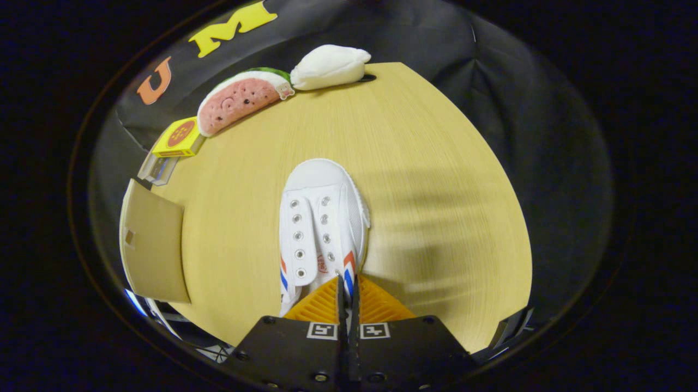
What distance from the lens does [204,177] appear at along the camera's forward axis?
0.280 m

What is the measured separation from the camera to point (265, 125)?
30.9 centimetres

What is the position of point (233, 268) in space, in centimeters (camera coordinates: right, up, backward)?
(-16.8, -11.0, -18.3)

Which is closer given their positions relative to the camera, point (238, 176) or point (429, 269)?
point (429, 269)

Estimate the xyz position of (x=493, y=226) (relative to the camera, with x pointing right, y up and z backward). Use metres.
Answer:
(0.158, -0.035, -0.150)

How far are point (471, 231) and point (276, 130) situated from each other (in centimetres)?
36.1

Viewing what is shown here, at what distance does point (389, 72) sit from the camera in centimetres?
36.5

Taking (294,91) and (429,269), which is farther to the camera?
(294,91)

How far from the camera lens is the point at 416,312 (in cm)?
13.1

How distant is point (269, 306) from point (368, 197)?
0.195m

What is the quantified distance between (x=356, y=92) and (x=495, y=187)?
33.2cm

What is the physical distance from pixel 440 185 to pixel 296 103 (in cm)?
36.0

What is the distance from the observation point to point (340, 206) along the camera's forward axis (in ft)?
0.516

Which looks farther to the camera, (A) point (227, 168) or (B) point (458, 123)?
(A) point (227, 168)

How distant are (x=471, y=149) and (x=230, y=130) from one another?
0.536 meters

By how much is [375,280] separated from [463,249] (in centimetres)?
9.7

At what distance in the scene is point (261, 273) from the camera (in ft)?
0.576

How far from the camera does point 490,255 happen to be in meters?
0.138

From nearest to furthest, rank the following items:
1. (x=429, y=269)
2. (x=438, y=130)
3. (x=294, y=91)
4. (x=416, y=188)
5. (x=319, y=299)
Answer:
1. (x=319, y=299)
2. (x=429, y=269)
3. (x=416, y=188)
4. (x=438, y=130)
5. (x=294, y=91)

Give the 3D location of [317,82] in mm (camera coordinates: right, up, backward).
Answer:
(-78, 290, -289)

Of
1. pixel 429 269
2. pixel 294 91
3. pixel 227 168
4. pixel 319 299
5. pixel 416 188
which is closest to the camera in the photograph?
pixel 319 299

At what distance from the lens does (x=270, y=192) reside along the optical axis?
224 millimetres

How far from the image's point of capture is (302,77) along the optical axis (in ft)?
0.885
